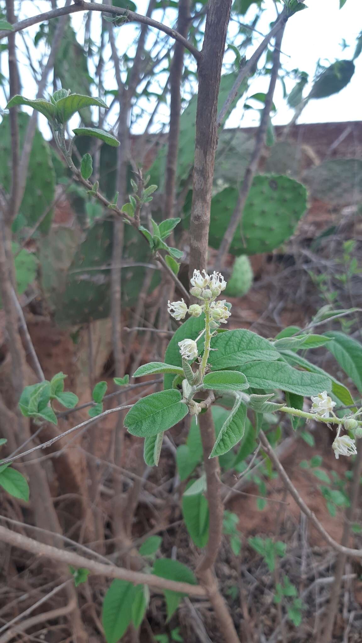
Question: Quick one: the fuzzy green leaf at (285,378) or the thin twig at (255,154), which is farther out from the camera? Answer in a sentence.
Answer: Looking at the thin twig at (255,154) and the fuzzy green leaf at (285,378), the one further back is the thin twig.

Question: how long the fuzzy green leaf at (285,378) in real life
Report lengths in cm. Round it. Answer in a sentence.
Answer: Along its longest axis, the fuzzy green leaf at (285,378) measures 7 cm.

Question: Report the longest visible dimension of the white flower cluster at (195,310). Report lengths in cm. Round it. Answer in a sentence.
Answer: The longest side of the white flower cluster at (195,310) is approximately 6 cm.

